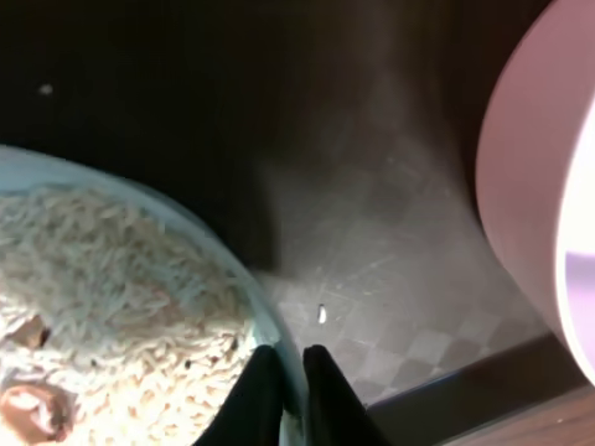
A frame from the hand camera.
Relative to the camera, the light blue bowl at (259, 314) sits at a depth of 10.0cm.
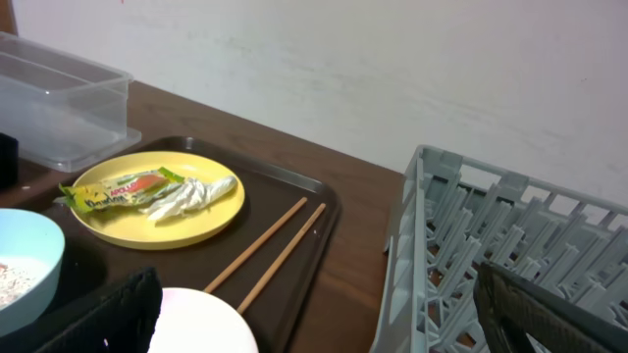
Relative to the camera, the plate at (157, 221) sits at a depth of 34.7cm.
